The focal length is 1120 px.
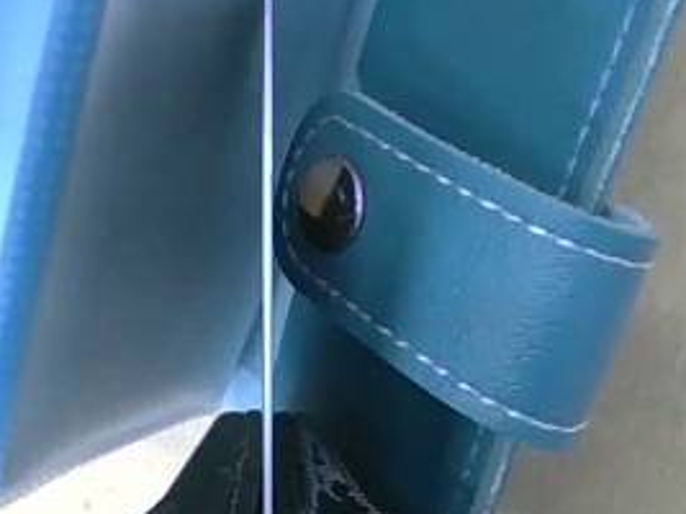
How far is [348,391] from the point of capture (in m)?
0.130

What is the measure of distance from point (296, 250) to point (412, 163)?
20 mm

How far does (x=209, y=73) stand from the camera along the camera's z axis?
12.5 cm

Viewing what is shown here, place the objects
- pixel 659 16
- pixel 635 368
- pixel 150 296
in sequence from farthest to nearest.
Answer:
pixel 635 368 > pixel 150 296 > pixel 659 16

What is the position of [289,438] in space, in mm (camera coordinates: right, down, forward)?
(-6, 21, 128)

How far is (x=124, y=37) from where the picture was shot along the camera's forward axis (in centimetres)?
11.1

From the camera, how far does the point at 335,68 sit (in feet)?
0.469

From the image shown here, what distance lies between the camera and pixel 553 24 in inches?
4.39

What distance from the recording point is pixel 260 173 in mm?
142

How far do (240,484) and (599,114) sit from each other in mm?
50

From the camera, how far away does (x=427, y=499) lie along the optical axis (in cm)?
11.7

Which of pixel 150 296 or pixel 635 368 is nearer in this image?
pixel 150 296

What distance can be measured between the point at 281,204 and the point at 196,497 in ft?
0.114

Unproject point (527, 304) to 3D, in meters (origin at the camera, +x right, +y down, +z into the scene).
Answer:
(0.016, 0.004, 0.096)

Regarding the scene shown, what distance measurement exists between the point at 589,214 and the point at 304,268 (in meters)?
0.034

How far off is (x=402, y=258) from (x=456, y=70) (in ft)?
0.089

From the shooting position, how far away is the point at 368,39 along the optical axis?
0.454 ft

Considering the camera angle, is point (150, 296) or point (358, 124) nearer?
point (358, 124)

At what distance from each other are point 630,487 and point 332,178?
7.8 cm

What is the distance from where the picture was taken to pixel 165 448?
0.199 m

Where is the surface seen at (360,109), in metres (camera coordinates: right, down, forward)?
(0.002, -0.015, 0.110)

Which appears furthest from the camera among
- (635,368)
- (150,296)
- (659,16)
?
(635,368)
